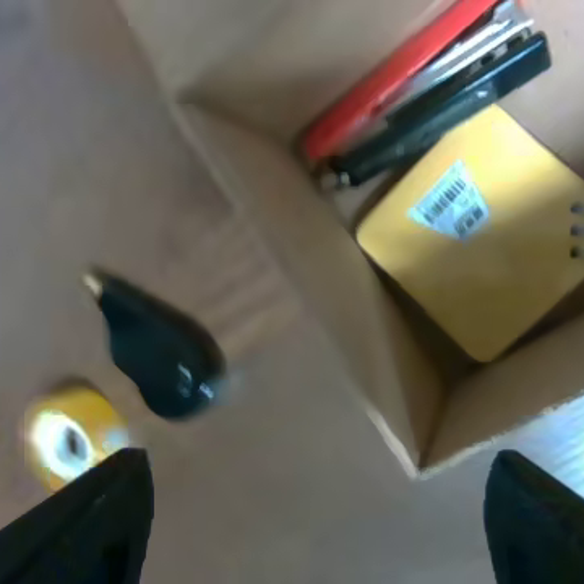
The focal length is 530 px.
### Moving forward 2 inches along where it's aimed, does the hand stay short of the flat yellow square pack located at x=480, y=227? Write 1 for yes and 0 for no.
1

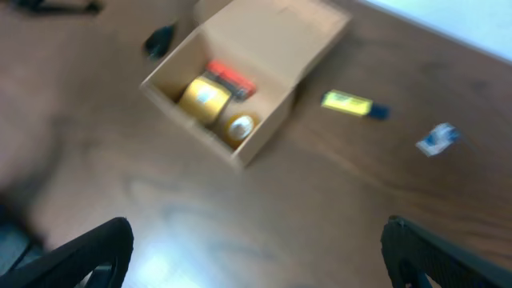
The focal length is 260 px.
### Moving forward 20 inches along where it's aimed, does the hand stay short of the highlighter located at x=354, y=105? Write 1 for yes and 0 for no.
0

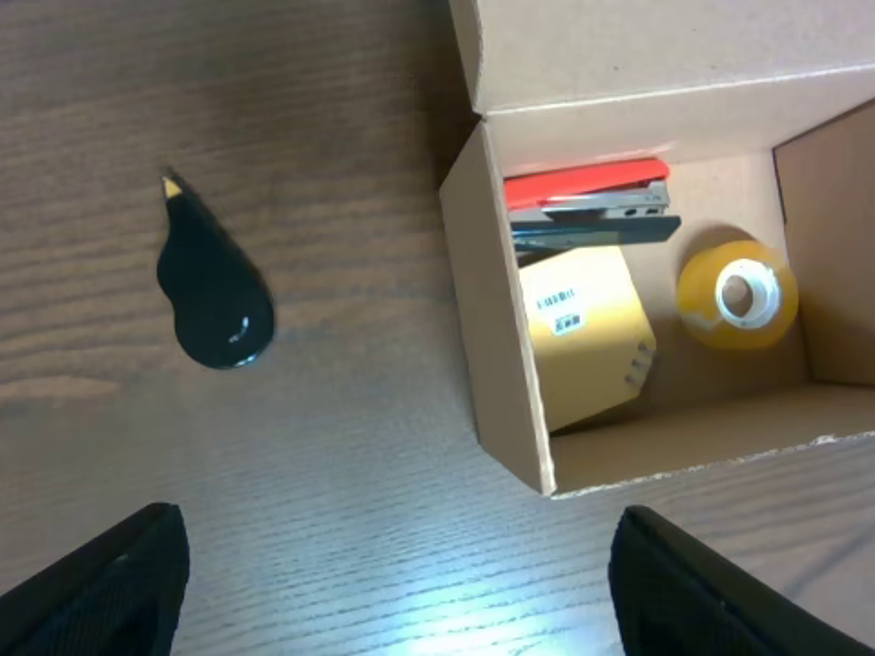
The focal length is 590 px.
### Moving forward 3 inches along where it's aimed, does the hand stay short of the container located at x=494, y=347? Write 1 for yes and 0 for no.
1

